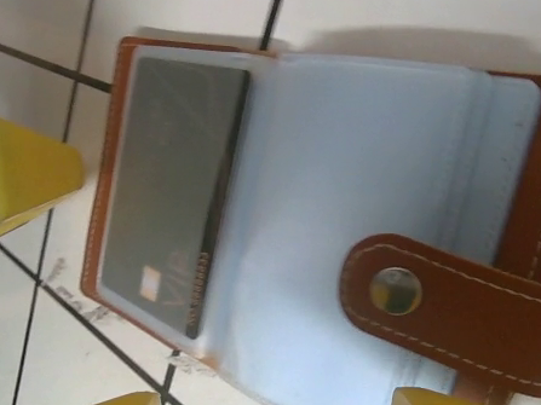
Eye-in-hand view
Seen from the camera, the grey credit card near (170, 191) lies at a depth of 0.16 m.
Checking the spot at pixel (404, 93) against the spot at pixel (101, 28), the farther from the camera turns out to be the spot at pixel (101, 28).
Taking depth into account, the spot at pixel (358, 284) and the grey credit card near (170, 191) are 0.07 m apart.
